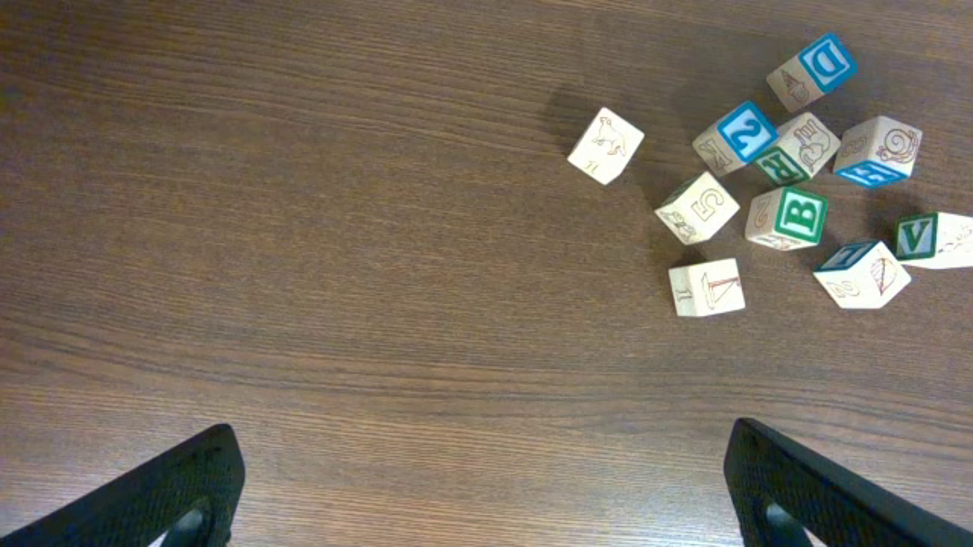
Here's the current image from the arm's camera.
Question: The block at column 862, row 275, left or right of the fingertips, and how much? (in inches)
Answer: Maybe 9.0 inches right.

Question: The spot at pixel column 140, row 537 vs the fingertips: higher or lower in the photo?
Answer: In the photo, the spot at pixel column 140, row 537 appears lower than the fingertips.

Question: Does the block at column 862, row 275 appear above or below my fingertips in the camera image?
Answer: The block at column 862, row 275 appears above the fingertips in the camera image.

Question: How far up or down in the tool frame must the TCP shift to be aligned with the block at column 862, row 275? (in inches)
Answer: It's 2.3 inches down.

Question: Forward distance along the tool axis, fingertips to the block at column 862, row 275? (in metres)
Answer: It's 0.196 metres.

